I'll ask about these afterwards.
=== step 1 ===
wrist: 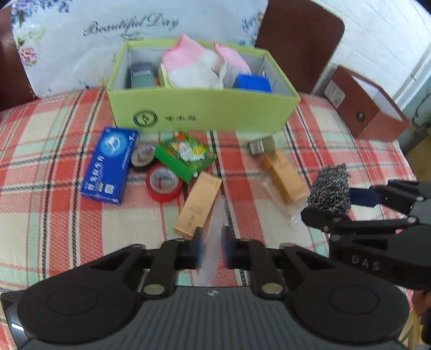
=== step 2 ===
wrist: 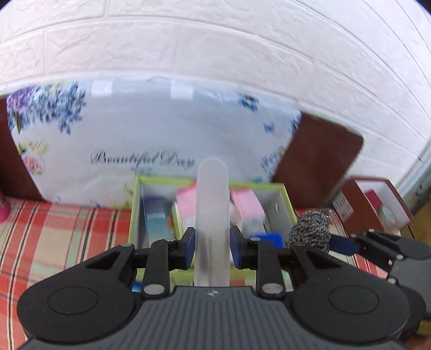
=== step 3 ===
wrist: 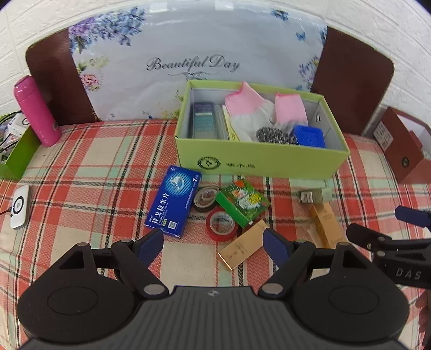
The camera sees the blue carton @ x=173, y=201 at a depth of 29.5 centimetres.
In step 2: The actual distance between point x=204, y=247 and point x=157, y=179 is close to 22.1 centimetres.
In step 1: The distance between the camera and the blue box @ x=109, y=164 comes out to 23.6 centimetres.
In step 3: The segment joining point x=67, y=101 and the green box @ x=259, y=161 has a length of 46.3 centimetres.
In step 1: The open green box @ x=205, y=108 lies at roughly 26.5 centimetres from the camera.
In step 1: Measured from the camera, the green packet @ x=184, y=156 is 24.7 centimetres away.
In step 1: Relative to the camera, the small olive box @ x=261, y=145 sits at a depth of 28.3 centimetres.
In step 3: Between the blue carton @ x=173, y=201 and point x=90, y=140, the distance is 26.3 centimetres.
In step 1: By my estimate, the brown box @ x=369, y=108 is 33.6 centimetres from the camera.
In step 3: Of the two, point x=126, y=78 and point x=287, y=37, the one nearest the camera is point x=287, y=37.
